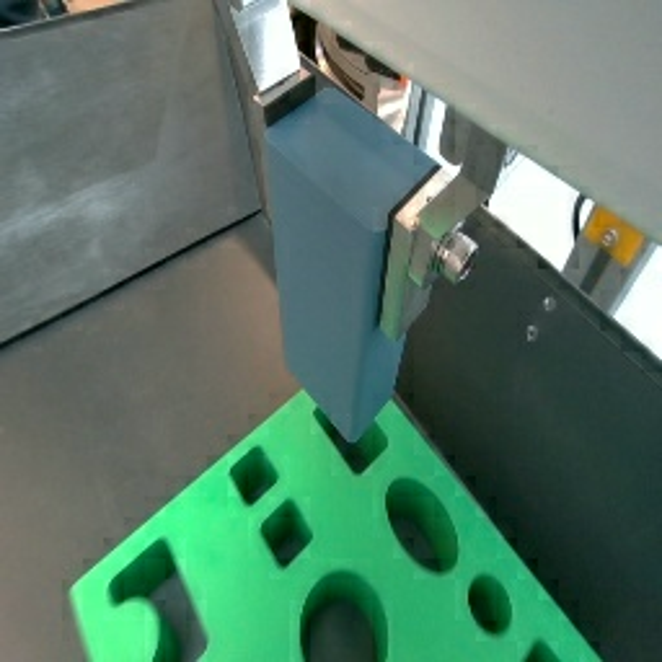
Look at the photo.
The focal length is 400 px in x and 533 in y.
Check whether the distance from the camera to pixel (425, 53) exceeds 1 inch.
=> yes
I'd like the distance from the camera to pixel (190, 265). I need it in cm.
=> 45.5 centimeters
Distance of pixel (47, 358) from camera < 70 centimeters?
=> yes
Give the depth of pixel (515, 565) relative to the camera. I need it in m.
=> 0.259 meters
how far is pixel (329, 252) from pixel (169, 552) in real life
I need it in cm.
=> 22.3 centimeters
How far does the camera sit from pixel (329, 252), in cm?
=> 13.1 centimeters
